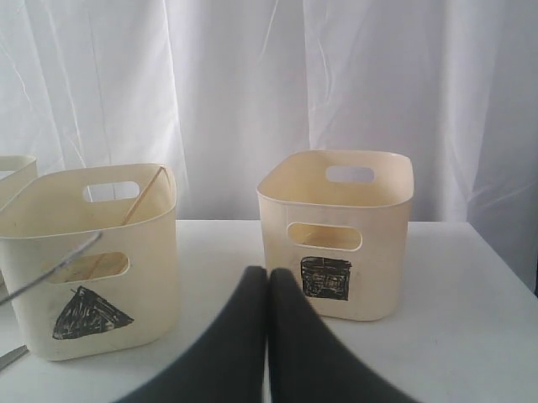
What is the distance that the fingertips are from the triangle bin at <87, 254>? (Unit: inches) 12.5
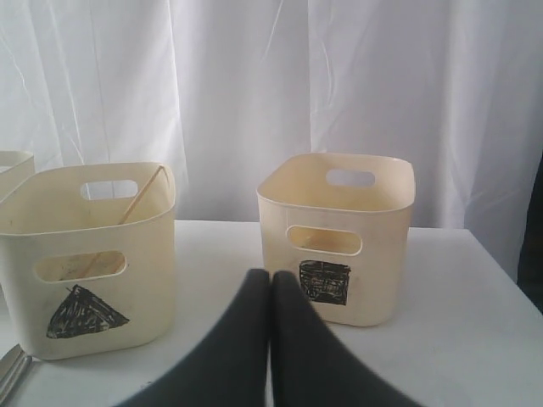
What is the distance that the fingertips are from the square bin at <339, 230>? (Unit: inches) 12.6
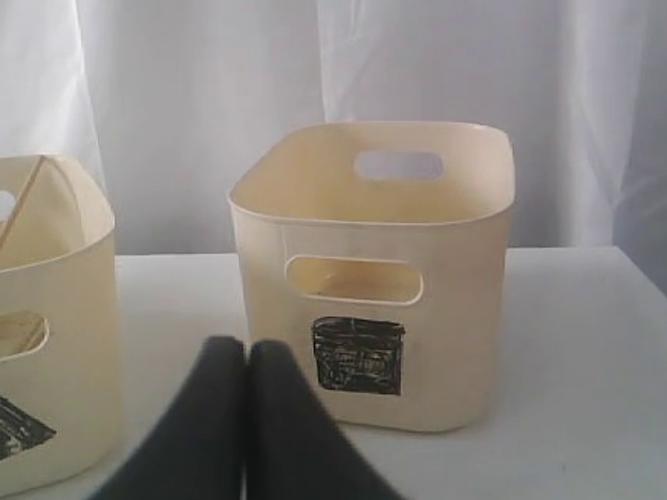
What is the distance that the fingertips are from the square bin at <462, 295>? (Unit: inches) 13.3
